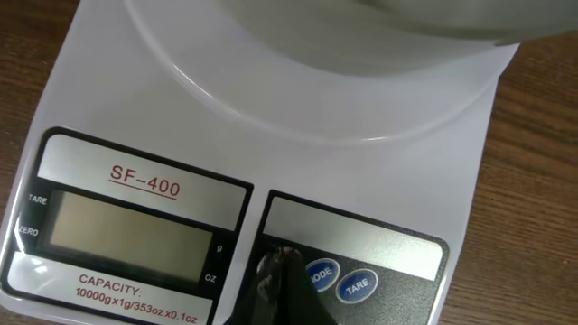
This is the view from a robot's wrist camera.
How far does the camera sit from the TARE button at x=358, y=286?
About 104 millimeters.
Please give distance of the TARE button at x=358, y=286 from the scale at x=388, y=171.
About 42 millimeters.
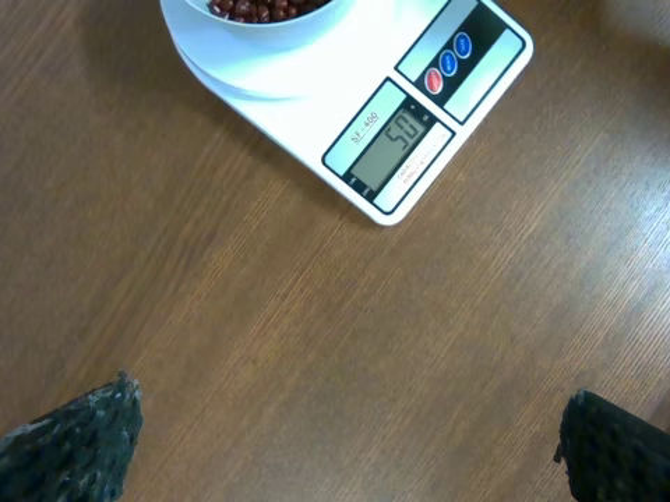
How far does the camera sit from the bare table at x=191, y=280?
About 306 millimeters.
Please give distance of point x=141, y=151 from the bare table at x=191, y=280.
About 96 millimeters.
